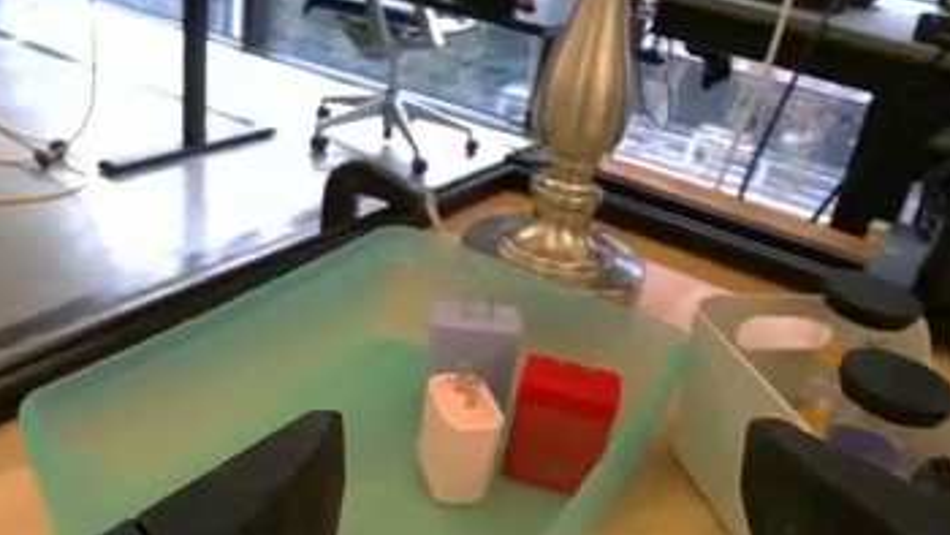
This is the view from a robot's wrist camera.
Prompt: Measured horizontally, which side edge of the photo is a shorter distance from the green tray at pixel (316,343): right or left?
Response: left

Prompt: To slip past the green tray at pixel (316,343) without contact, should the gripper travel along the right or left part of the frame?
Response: right

